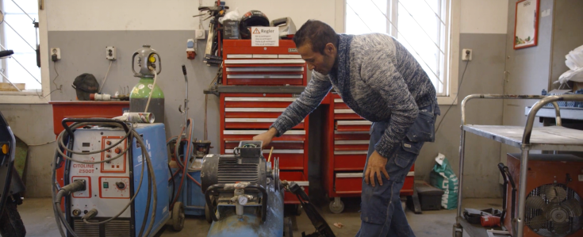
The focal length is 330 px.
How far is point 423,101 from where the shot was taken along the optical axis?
1.56 m

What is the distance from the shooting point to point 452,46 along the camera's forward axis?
3.21 metres

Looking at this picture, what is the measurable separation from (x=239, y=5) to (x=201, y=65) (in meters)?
0.66

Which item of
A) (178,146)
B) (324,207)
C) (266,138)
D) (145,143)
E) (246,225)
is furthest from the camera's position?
(324,207)

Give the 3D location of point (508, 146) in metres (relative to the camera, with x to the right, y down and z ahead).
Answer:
(2.07, 0.27, 3.12)

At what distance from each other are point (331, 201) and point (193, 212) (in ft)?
3.79

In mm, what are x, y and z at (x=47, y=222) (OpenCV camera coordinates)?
(-1926, 819, 2576)

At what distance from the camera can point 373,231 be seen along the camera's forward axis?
1.52 m

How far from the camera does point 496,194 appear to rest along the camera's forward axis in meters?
3.30

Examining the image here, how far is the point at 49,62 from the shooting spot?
3096mm

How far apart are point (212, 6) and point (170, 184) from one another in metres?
1.63

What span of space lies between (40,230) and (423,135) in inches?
108

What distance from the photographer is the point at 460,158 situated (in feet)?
6.29

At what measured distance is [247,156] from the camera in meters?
1.43

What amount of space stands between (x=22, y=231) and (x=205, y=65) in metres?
1.83

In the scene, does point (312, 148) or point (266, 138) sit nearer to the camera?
point (266, 138)

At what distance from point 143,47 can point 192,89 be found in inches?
25.2

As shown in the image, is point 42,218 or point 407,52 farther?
point 42,218

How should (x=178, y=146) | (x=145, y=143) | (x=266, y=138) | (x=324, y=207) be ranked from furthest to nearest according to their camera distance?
(x=324, y=207) > (x=178, y=146) > (x=145, y=143) > (x=266, y=138)

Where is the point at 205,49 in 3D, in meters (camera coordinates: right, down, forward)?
(-0.82, -0.65, 3.10)

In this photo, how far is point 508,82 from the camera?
3178mm

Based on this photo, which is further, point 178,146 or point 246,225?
point 178,146

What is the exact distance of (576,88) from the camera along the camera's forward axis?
2.48 metres
